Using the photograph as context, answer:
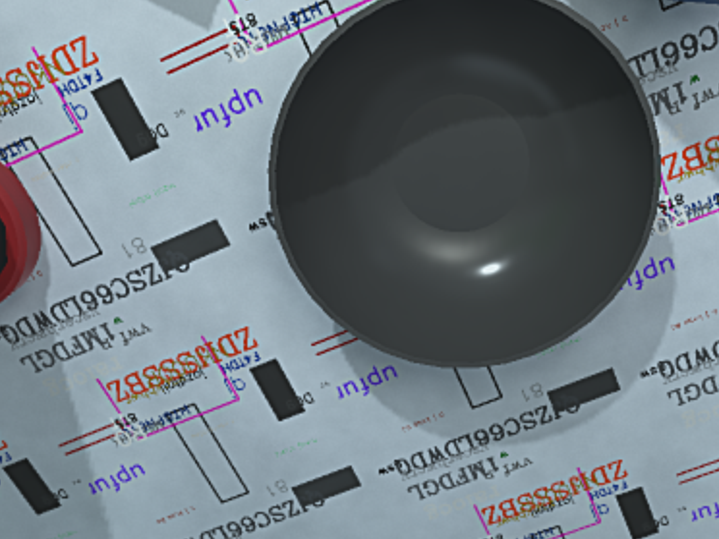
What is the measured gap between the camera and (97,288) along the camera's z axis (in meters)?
0.461

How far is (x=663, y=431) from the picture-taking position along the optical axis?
464 mm

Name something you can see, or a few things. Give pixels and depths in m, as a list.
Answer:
- bowl [464, 172]: 0.421 m

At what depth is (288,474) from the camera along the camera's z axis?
0.491 m

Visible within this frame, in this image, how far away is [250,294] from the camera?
1.494 feet

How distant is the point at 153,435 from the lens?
1.603 ft

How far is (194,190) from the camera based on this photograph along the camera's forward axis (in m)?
0.439

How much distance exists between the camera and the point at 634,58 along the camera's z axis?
401 mm
